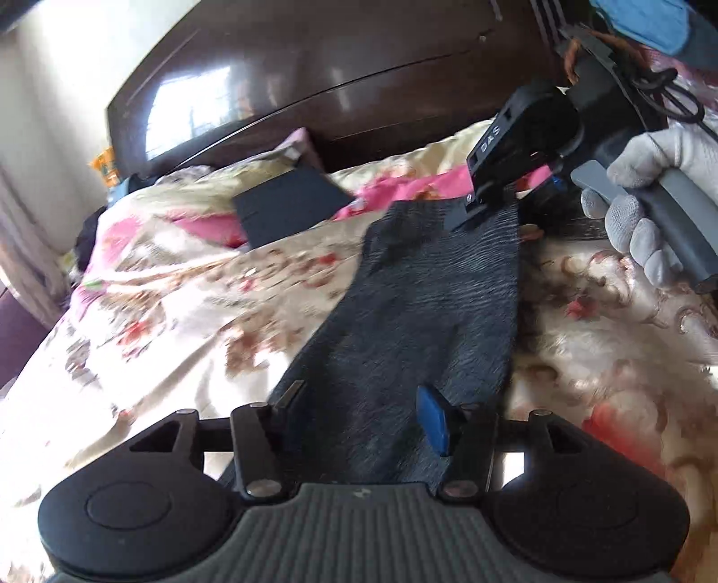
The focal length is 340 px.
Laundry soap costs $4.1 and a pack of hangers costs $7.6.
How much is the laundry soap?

The laundry soap costs $4.1.

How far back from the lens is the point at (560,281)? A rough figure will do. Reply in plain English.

That's 21 centimetres.

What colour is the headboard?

Dark glossy brown

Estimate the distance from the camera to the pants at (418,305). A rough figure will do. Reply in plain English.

Roughly 25 centimetres from the viewpoint.

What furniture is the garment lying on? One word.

Bed

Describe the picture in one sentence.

A dark grey garment lies on a bed with a floral cover while a gloved hand holds a black gripper tool at its far end.

